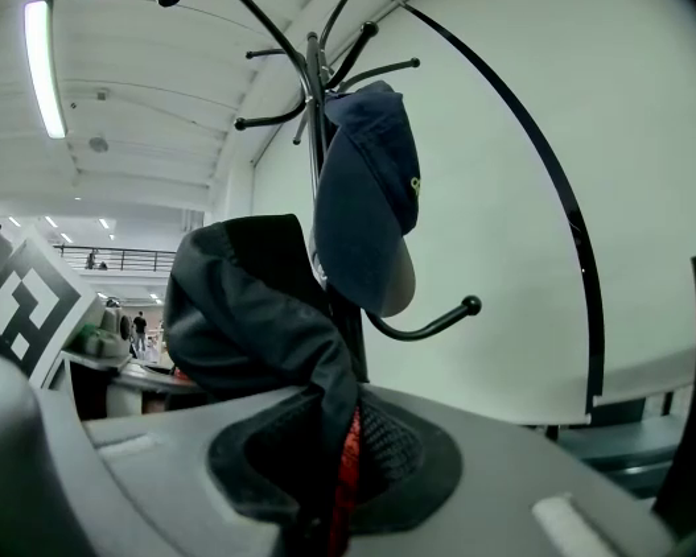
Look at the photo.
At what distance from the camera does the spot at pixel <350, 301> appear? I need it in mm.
The distance from the camera to the spot at pixel <350, 301> is 143 mm.
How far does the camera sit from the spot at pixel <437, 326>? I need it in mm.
The spot at pixel <437, 326> lies at roughly 183 mm from the camera.
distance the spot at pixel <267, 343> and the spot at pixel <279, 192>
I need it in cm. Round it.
A straight line from the spot at pixel <267, 343> to the spot at pixel <279, 192> would be 137 cm long.
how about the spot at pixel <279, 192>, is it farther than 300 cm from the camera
No.
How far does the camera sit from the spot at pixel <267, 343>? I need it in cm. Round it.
The camera is separated from the spot at pixel <267, 343> by 10 cm.
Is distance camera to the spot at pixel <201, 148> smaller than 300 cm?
Yes.
